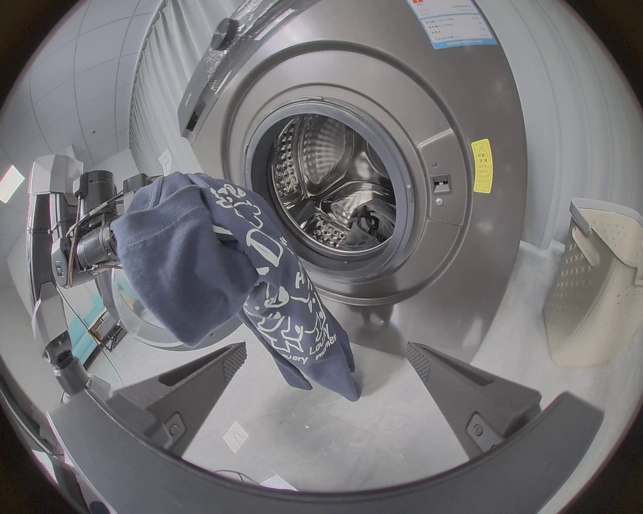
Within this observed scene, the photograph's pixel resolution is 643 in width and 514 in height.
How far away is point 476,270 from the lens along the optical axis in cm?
18.9

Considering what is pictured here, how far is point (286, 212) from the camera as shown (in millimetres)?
429

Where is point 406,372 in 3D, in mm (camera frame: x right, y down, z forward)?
(235, 320, 397)

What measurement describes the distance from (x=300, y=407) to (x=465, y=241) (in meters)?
0.579

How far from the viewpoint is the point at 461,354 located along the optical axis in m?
0.295

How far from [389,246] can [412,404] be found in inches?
16.10

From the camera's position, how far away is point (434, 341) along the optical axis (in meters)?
0.316

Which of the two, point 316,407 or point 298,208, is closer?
point 316,407

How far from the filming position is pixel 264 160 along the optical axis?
0.311 meters

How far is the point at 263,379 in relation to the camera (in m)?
0.539

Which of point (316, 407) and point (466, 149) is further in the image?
point (316, 407)

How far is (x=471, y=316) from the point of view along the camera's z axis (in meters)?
0.231

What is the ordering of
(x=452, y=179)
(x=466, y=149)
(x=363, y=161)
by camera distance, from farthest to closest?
(x=363, y=161) → (x=452, y=179) → (x=466, y=149)

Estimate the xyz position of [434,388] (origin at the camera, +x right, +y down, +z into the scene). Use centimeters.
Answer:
(5.6, 6.6, 6.4)

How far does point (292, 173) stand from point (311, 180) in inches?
2.83

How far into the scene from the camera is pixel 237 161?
0.311 metres

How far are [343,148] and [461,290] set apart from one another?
0.464 m

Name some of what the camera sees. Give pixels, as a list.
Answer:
- sweater (222,261)
